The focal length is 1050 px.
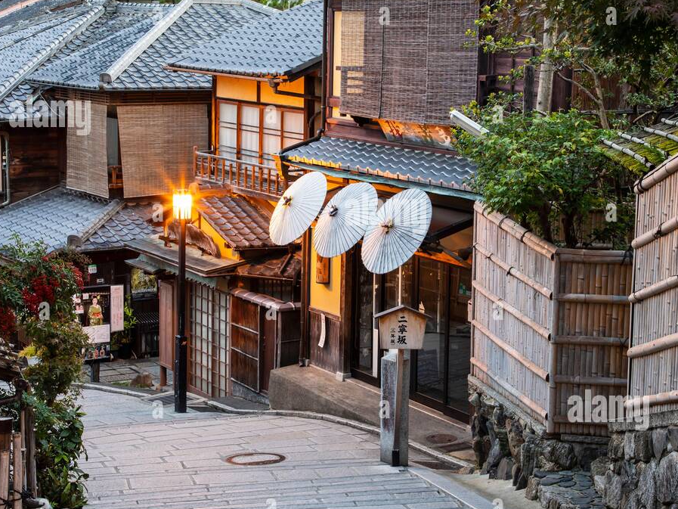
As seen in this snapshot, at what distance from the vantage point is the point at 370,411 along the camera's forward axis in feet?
62.3

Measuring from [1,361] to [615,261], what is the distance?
6.22 m

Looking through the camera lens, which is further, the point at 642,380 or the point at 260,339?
the point at 260,339

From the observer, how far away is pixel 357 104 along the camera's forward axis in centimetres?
2071

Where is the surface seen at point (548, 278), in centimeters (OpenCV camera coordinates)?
(228, 26, 1135)

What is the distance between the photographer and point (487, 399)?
1366 cm

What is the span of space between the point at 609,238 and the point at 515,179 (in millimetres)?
1650

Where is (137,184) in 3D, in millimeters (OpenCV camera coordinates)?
(-5654, -1952, 29707)

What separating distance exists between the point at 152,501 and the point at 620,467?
5.33 m

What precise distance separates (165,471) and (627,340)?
645 cm

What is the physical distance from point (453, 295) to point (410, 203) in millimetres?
2460

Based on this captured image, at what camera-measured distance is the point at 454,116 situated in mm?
15670

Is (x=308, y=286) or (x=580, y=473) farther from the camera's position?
(x=308, y=286)

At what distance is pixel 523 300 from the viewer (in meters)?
12.3

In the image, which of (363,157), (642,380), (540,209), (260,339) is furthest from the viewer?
(260,339)

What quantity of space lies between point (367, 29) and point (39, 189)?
15251mm

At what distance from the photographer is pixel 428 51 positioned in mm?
18834

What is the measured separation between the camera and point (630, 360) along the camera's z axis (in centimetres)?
1009

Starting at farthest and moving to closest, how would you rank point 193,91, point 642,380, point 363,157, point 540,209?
point 193,91 → point 363,157 → point 540,209 → point 642,380

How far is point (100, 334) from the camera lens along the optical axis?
26029 mm

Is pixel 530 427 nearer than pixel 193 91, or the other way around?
pixel 530 427

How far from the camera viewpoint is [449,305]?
59.5ft

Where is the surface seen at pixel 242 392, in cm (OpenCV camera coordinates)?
(-225, 323, 2463)
